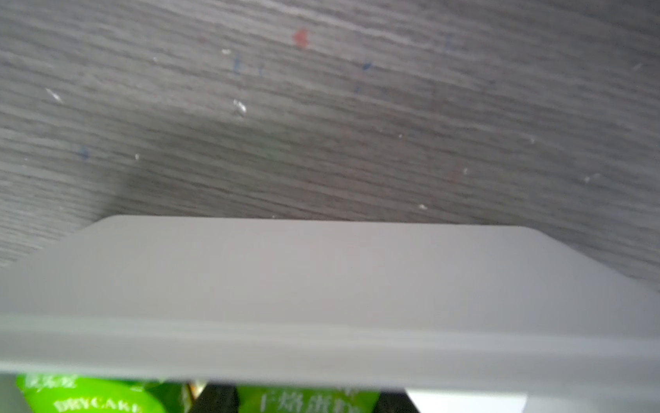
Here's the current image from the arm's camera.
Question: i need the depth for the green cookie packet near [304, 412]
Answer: Roughly 2.6 inches from the viewpoint.

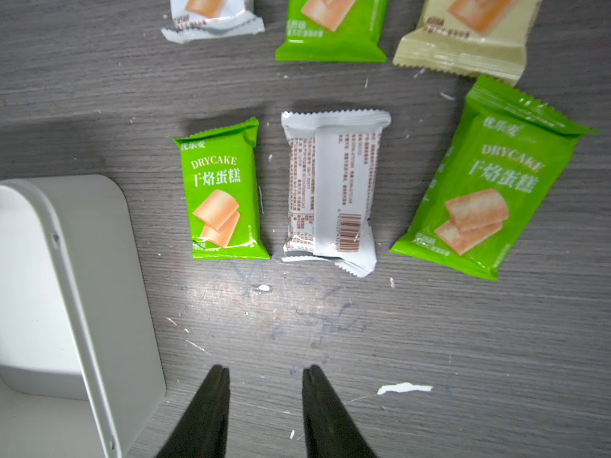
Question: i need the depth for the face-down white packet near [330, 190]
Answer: Roughly 5.6 inches from the viewpoint.

